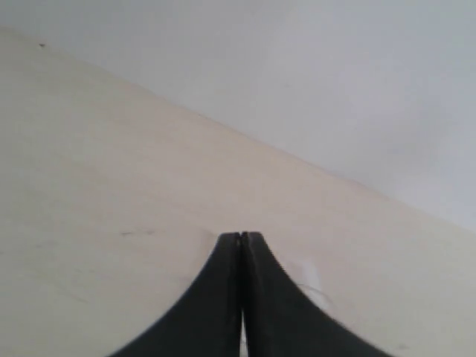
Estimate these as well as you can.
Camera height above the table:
276 mm
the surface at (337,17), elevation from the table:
258 mm
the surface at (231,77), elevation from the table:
94 mm
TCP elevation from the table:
197 mm
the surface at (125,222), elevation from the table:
0 mm
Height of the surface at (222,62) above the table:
111 mm
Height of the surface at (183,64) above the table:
78 mm
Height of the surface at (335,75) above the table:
176 mm
